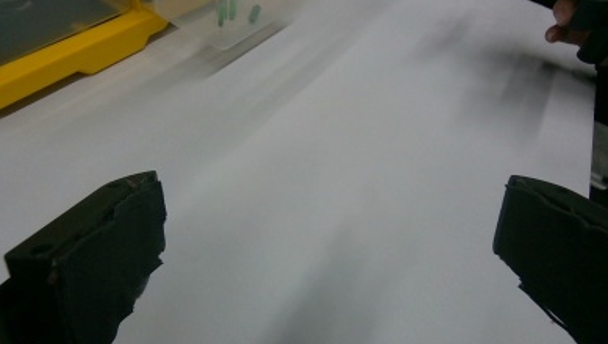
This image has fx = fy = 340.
> Tell me the depth offset from the spot at pixel (107,225) to the spot at pixel (107,11). Answer in centimeters.
18.7
> Give an estimate of the distance between the spot at pixel (241,240) and the spot at pixel (460,30). Answer in centimeters.
35.2
> From the camera, how far is the spot at pixel (483,57)? Answer in centimeters.
36.0
> Answer this for the image: the spot at pixel (460,30) closer to the camera than the spot at pixel (475,335)? (yes/no)
no
> What's the length of the vector from the spot at pixel (107,11) to the spot at pixel (475,335)? Answer in centimeters.
32.7
> camera to the spot at pixel (7,38) distance pls
Answer in centimeters.
20.5
> Is the spot at pixel (241,240) less than 10 cm away from where the picture was taken? (yes/no)
no
